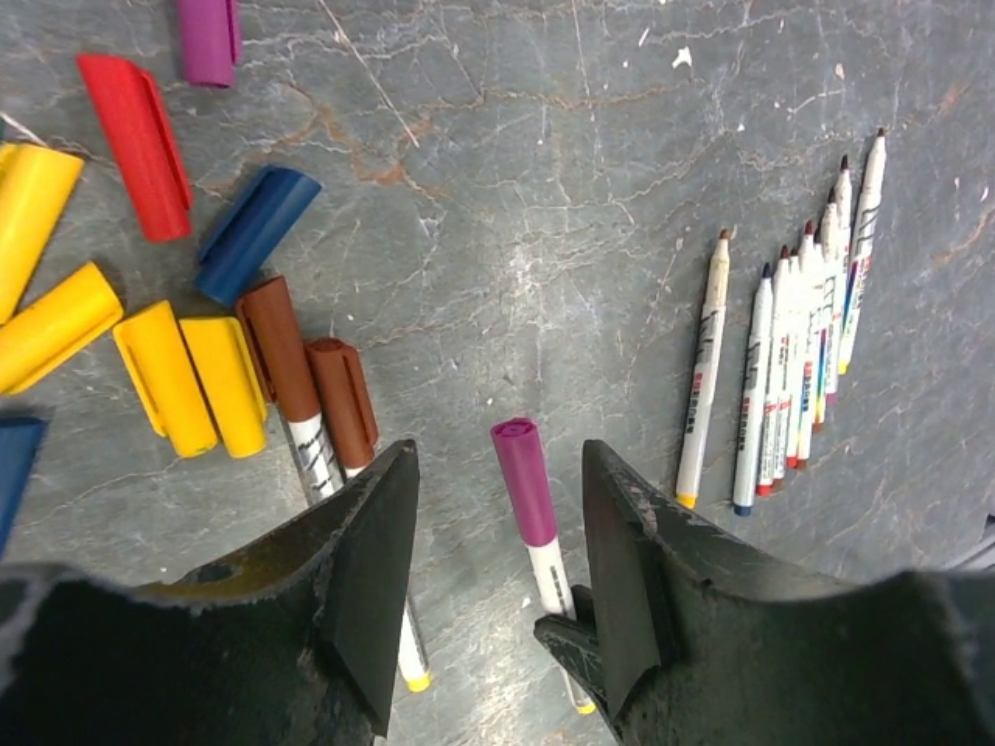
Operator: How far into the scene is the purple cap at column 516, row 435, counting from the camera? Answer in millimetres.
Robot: 155 mm
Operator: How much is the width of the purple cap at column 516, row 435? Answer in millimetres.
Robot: 11 mm
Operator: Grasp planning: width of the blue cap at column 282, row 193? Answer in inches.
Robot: 0.6 in
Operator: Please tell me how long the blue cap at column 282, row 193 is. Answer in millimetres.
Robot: 40 mm
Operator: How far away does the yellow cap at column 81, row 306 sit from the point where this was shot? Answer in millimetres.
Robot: 142 mm
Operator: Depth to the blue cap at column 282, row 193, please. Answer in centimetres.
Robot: 16.0 cm
